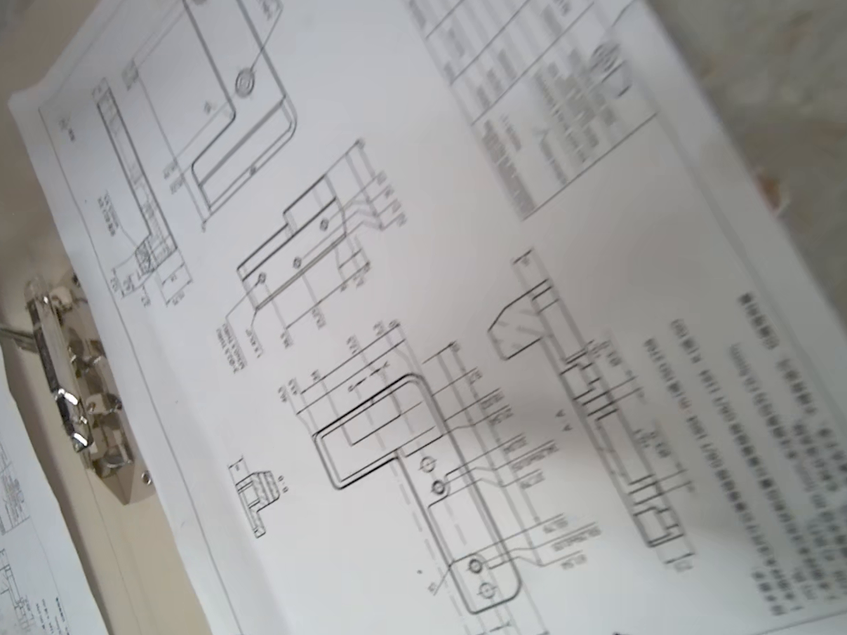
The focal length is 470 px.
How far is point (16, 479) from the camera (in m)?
0.24
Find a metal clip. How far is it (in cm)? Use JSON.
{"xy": [79, 379], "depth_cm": 21.7}
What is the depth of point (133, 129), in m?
0.19
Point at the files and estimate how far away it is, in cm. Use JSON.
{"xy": [437, 309], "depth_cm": 14.6}
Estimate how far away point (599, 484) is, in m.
0.13
